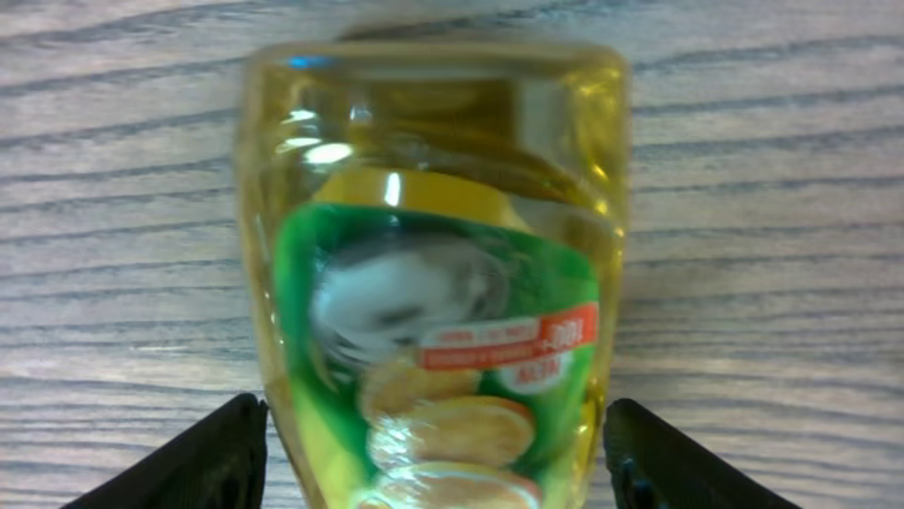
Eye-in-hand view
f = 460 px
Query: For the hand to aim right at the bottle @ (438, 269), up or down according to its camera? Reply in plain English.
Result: Up.
